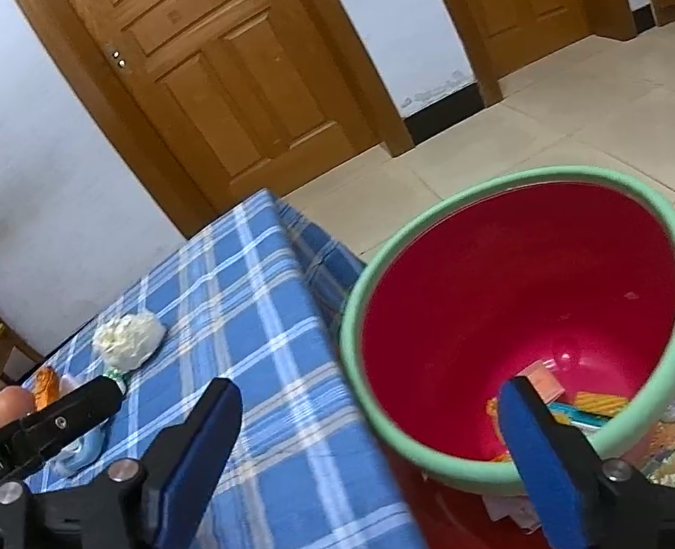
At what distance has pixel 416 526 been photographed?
170 millimetres

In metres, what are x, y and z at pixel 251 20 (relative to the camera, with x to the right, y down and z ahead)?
(-0.353, -0.997, 1.483)

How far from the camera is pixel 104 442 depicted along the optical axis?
32.5 centimetres

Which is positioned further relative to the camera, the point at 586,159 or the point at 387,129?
the point at 387,129

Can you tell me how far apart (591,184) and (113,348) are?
1.373 feet

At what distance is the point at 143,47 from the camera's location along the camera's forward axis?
1.457m

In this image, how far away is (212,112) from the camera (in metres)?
1.671

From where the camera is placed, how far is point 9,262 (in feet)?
5.060

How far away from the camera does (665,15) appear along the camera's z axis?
1463mm

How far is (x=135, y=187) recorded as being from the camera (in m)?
1.541

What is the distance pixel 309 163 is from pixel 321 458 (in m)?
1.754

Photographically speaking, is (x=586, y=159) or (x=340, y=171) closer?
(x=586, y=159)

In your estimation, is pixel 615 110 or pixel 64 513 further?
pixel 615 110

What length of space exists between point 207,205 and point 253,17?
0.828 m

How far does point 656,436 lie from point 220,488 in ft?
1.348

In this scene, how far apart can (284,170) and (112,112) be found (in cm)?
78.8

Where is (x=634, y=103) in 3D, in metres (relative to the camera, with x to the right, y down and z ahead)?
(1.039, -0.611, 1.188)

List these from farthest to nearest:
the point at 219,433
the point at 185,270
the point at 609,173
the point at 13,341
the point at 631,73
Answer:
1. the point at 13,341
2. the point at 631,73
3. the point at 185,270
4. the point at 609,173
5. the point at 219,433

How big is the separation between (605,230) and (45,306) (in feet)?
6.959

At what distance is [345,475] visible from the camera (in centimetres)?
20.1

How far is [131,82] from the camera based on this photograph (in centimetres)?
152.1

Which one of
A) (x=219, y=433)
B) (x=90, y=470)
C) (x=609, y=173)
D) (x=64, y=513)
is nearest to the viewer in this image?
(x=64, y=513)

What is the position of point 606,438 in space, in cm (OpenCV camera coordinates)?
(12.7, 7.9, 16.8)
